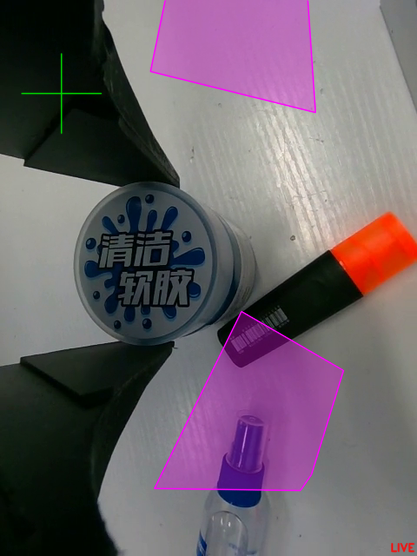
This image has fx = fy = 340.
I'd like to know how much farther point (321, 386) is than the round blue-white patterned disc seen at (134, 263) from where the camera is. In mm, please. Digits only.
45

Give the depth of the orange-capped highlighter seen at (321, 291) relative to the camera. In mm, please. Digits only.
164

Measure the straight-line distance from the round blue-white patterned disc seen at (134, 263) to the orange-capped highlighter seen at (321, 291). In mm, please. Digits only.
90

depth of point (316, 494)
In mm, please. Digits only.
177

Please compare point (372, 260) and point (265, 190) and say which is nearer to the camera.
point (372, 260)

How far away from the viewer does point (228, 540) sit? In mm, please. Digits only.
171

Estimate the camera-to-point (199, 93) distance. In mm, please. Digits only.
199

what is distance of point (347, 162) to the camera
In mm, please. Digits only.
173

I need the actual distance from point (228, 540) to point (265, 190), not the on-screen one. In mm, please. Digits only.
183

